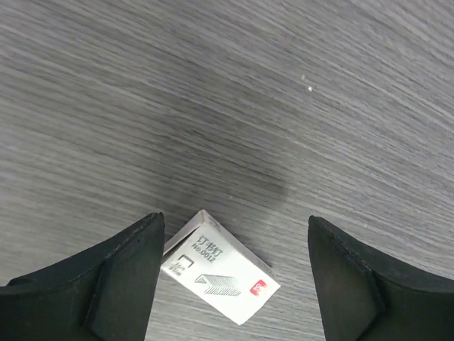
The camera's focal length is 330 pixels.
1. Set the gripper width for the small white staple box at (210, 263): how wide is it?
3.2 cm
